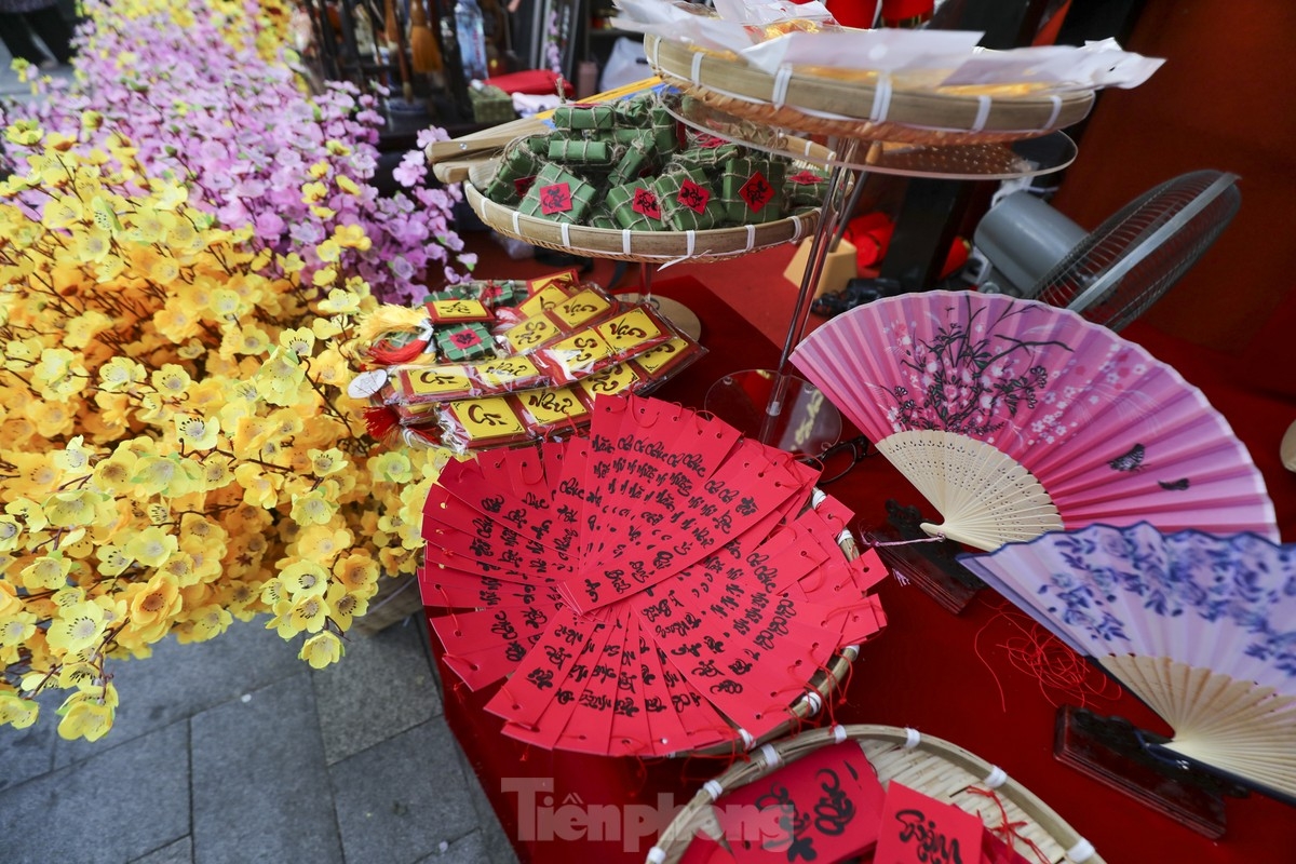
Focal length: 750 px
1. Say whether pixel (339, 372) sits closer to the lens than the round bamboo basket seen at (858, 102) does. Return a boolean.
False
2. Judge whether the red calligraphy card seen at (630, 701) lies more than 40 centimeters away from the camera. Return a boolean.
True
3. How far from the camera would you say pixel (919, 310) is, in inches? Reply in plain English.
Looking through the camera, pixel (919, 310) is about 25.4 inches away.
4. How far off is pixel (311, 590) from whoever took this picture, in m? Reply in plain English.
Along the camera's viewing axis, pixel (311, 590) is 0.663 meters out.
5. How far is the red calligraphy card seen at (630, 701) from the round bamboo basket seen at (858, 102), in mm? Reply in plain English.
Measured point to point, the red calligraphy card seen at (630, 701) and the round bamboo basket seen at (858, 102) are 475 millimeters apart.
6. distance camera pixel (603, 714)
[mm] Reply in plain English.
In this image, the depth of pixel (603, 714) is roughly 580 millimeters.
